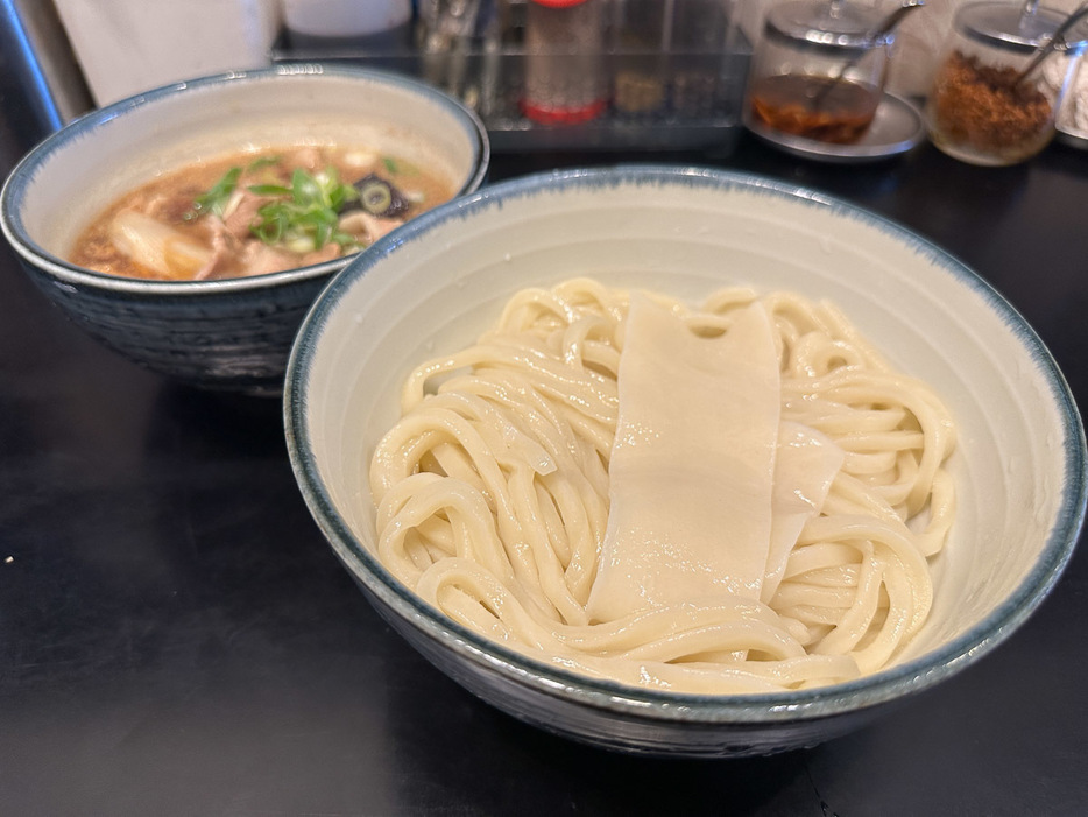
Can you tell how much farther the camera is from the spot at pixel <19, 333> than from the spot at pixel <446, 451> in centimeters?
Answer:
9.1cm
Checking: how far is the wide flat noodle sheet located at <690, 463> from my camera right now in centimeters?
Answer:
25.7cm
Please tell me the depth of the spot at pixel <817, 266> as seen from the camera. In centimeters, please.
Answer:
30.0cm
Need depth of the spot at pixel <458, 282> from the camera. In centimeters, please.
Answer:
29.1cm
